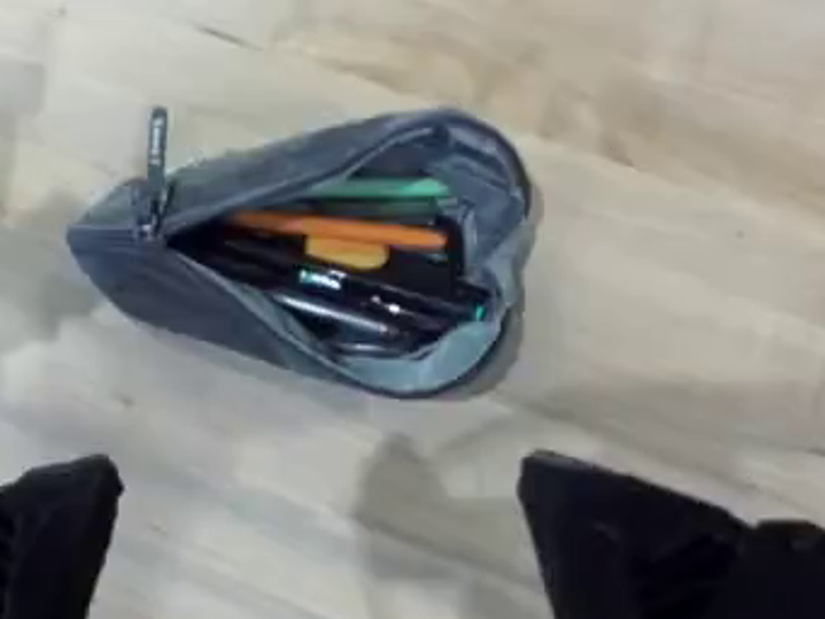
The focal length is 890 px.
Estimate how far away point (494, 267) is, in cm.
43.9
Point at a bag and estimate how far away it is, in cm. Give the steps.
Location: (134, 238)
Opposite edges: (73, 252), (526, 252)
Size in the image = 526 - 73 = 453 px
True size ~ 22.2 cm
Distance from the camera = focal length * true size / size in the image = 890 * 22.2 / 453 = 43.6 cm
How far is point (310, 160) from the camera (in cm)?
40.1
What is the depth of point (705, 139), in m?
0.447
